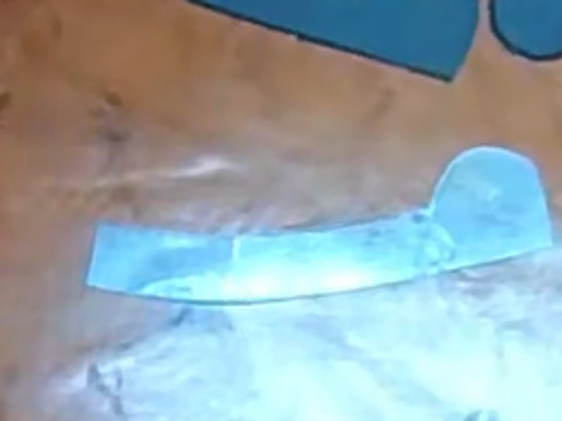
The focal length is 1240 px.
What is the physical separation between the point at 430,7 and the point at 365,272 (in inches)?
5.37

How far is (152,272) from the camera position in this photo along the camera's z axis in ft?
1.73

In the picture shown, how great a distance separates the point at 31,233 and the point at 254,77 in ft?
0.41

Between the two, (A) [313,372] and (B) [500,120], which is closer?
(A) [313,372]

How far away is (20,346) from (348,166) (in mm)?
165

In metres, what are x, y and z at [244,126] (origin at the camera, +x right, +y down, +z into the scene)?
(-0.017, -0.037, 0.557)

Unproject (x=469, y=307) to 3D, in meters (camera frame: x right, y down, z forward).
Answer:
(0.080, 0.041, 0.537)

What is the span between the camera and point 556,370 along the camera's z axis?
0.53 meters

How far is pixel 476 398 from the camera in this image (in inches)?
20.60

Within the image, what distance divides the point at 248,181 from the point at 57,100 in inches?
3.66

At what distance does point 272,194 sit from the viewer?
1.790ft

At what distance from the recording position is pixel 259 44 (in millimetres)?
575

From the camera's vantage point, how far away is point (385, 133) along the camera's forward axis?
1.852ft

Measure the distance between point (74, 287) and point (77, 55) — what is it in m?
0.11

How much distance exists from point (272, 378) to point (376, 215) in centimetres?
8.8

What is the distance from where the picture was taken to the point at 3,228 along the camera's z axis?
20.77 inches

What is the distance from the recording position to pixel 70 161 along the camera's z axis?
543mm

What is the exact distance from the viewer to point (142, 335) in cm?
51.4

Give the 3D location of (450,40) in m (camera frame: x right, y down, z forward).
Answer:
(0.078, -0.079, 0.586)
